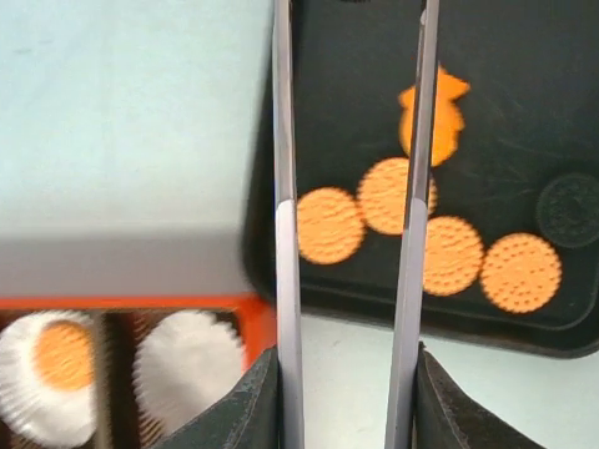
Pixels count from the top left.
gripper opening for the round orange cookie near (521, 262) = 1.9 inches
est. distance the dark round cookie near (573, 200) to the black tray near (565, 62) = 3.4 inches
